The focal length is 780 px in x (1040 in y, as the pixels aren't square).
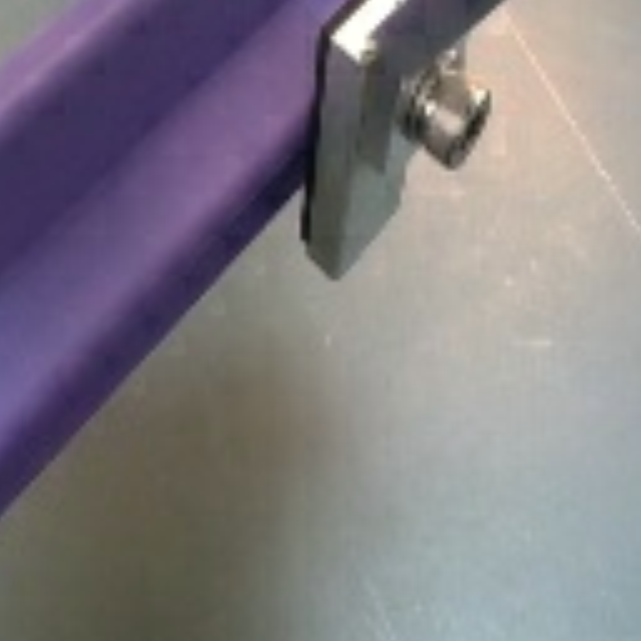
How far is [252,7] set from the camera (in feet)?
0.461

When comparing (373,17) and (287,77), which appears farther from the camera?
(287,77)

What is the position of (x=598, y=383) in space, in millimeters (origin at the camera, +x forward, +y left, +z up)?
(233, -77, -13)

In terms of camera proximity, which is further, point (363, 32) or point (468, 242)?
point (468, 242)

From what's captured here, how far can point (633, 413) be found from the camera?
0.230 metres

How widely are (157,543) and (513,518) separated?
0.091m

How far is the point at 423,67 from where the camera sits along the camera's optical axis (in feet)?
0.398

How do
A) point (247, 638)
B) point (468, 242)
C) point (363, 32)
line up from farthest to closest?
point (468, 242), point (247, 638), point (363, 32)

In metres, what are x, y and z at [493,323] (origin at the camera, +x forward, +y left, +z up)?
(0.239, -0.050, 0.000)

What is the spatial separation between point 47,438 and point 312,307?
0.130 meters

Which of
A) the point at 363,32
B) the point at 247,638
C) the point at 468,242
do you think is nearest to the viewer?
the point at 363,32

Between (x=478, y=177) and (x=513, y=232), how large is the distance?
20 millimetres

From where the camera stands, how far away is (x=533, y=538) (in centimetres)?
20.9

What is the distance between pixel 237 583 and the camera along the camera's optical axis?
194mm

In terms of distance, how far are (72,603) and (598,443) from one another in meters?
0.142

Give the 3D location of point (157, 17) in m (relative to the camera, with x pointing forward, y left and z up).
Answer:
(0.127, 0.027, 0.038)

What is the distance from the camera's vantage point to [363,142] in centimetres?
12.2

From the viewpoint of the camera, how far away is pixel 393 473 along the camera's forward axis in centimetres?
21.3

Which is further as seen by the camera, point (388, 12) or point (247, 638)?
point (247, 638)

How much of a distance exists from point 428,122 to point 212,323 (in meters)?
0.120

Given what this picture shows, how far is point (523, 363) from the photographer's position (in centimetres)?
23.4

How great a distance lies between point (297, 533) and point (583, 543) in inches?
2.84

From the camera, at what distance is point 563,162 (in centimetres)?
27.4
